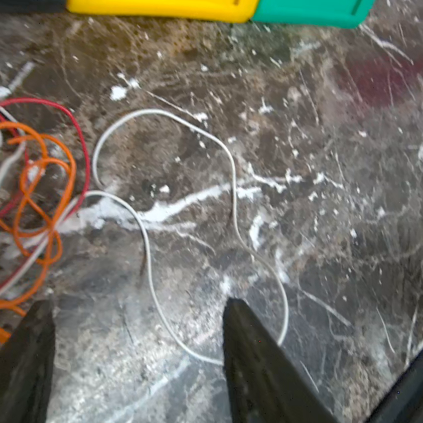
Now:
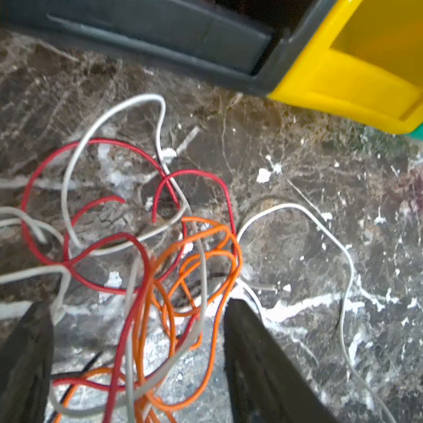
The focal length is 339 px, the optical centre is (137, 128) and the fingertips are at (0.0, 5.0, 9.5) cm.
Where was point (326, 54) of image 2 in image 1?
out of view
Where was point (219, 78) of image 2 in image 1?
[1, 0]
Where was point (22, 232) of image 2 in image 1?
out of view
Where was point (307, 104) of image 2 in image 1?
[121, 9]
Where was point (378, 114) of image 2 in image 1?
[206, 4]
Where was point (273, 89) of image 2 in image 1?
[66, 0]
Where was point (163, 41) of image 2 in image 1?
out of view
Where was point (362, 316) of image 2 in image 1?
[259, 200]
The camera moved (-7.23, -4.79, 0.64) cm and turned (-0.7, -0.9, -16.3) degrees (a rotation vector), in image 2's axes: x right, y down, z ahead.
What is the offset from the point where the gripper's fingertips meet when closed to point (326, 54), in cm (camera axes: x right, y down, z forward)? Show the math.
In image 1: out of view, so can't triangulate
Depth ≈ 15.1 cm
Right of the camera ≈ 8.5 cm
Down from the camera ≈ -3.1 cm
From the fingertips = (right, down, depth) − fingertips = (8.5, -3.1, 15.1) − (0.0, 5.0, 9.5) = (8.5, -8.1, 5.6) cm
If I closed now, would that point be between the fingertips? no
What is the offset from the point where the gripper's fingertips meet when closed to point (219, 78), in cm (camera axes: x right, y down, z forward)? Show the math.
In image 1: (1, 0)
Lens distortion: small
Without the rotation = (1, 0) rotated by (0.7, 0.9, 16.3) degrees = (48, -36)
Parallax in x = 48 − 219 = -171 px
Pixels from centre = 48 − 137 = -89 px
Depth = (focal length × move right − pixels from centre × move ahead) ÷ parallax = (339 × (-7.23) − (-89) × 0.64) ÷ (-171) = (-2450.97 − (-56.96)) ÷ (-171) = -2394.01 ÷ (-171) = 14.0 cm
Right of the camera = (x − centre x) × depth ÷ focal length = (219 − 137) × 14.0 ÷ 339 = 3.4 cm
Down from the camera = (y − centre y) × depth ÷ focal length = (78 − 128) × 14.0 ÷ 339 = -2.1 cm
From the fingertips = (right, down, depth) − fingertips = (3.4, -2.1, 14.0) − (0.0, 5.0, 9.5) = (3.4, -7.1, 4.5) cm
If I closed now, would that point be between the fingertips? no
